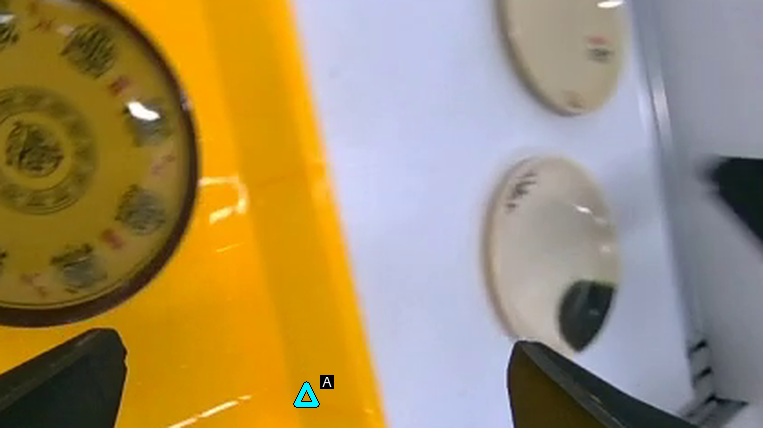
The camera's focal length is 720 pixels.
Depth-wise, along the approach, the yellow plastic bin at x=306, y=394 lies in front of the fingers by 11.6 cm.
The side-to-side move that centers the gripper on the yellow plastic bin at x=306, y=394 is 1.4 cm to the left.
